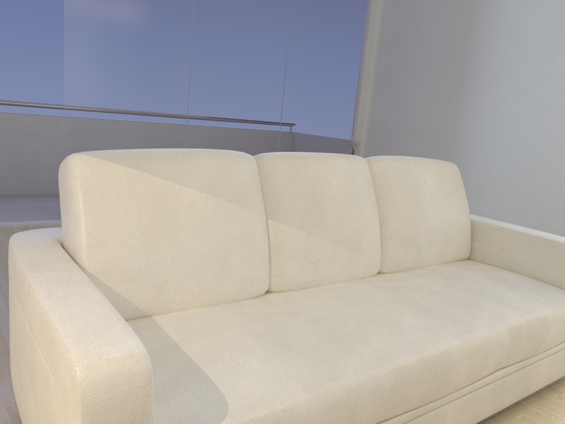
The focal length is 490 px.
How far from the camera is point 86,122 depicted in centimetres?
372

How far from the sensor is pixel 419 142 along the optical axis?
487 centimetres

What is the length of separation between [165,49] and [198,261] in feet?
9.61

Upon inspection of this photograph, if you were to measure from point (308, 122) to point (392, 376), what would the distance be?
3.92 meters

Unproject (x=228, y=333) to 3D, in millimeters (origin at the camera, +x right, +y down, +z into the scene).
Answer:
(-150, 337, 1354)

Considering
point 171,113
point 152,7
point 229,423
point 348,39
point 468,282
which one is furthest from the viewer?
point 348,39

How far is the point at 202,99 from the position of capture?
4240mm

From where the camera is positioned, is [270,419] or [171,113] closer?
[270,419]

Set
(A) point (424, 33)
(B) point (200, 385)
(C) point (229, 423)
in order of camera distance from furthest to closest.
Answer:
1. (A) point (424, 33)
2. (B) point (200, 385)
3. (C) point (229, 423)

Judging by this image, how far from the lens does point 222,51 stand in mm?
4255

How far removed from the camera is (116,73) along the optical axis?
148 inches

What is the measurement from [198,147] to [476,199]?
2.53 m

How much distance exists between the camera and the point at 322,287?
5.97ft

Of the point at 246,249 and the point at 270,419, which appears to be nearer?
the point at 270,419

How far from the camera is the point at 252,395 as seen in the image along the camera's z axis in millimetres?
1096

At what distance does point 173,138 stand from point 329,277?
2.71 m

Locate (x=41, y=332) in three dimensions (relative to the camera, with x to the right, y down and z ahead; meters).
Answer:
(-0.50, 0.25, 1.01)

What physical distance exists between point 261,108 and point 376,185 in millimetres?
2739

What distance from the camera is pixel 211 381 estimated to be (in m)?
1.12

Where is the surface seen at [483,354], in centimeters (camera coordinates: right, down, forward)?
(64, 45, 155)

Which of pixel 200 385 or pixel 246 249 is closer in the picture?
pixel 200 385

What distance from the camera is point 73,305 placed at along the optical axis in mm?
1010

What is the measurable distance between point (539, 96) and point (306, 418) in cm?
372
